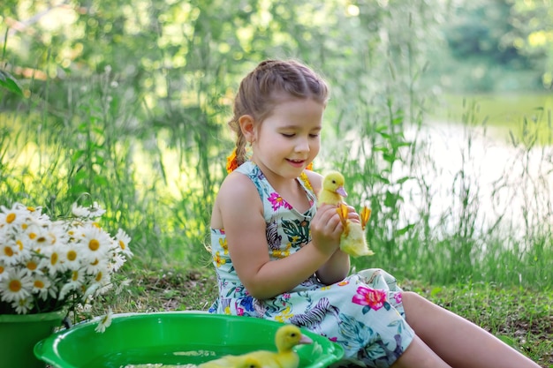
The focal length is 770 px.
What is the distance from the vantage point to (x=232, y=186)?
2551mm

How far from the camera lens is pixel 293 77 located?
2.57 metres

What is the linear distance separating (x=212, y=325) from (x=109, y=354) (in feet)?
1.05

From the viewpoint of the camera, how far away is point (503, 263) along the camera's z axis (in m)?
3.82

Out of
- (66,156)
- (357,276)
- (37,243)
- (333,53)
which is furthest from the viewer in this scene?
(333,53)

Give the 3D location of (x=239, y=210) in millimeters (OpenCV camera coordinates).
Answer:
(-119, 86, 2500)

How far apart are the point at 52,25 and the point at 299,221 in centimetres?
486

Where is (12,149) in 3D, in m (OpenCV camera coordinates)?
(-1.46, -0.19, 4.28)

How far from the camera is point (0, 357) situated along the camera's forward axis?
2125 millimetres

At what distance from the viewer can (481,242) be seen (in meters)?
4.02

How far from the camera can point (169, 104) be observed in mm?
4715

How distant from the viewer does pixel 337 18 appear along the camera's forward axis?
6.49m

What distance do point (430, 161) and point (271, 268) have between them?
1949 mm

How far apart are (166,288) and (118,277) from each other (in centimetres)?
25

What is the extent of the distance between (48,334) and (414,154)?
2569 mm

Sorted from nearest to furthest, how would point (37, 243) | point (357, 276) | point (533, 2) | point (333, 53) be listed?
point (37, 243) < point (357, 276) < point (333, 53) < point (533, 2)

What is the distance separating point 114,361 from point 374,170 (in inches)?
87.9

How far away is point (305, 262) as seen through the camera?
2.38m

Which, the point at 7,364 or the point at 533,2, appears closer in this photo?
the point at 7,364

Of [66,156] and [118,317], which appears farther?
[66,156]

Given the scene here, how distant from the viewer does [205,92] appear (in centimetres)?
489

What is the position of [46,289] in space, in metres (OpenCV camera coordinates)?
(-0.62, 0.28, 2.08)

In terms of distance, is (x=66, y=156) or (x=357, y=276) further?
(x=66, y=156)
